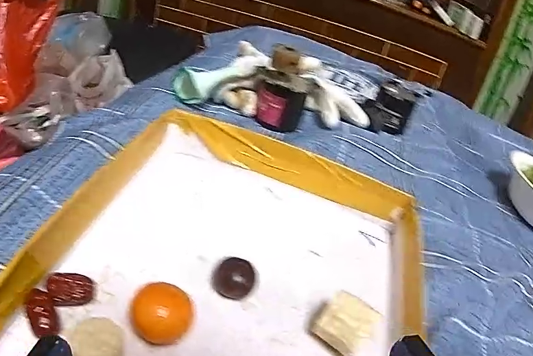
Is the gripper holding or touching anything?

Nothing that can be seen

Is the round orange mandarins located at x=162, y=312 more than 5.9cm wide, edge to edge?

No.

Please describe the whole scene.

A shallow white tray with yellow tape along its edges sits on a blue patterned cloth and holds a round orange fruit, a dark round item, wrinkled reddish-brown dates and pale pieces. Behind it are two dark jars or containers and some white and green gloves or cloth. Red and pale plastic bags are on the left, part of a white bowl is on the right, and wooden furniture is in the background.

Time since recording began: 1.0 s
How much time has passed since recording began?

1.0 s

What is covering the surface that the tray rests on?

A blue patterned cloth

